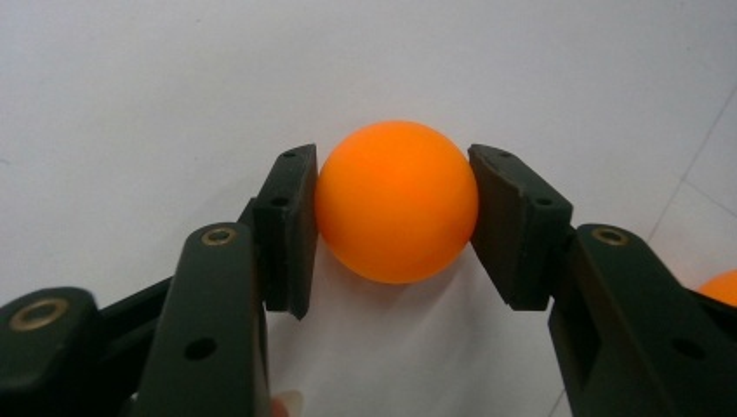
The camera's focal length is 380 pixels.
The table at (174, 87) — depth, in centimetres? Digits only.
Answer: 12.3
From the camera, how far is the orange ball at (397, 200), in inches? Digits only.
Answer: 3.2
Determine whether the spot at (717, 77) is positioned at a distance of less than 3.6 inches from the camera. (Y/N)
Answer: N.
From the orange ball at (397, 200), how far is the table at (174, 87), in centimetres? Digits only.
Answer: 9.0
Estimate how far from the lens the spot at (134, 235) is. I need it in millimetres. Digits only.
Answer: 104
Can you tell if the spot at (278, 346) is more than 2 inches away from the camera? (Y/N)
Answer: Y.
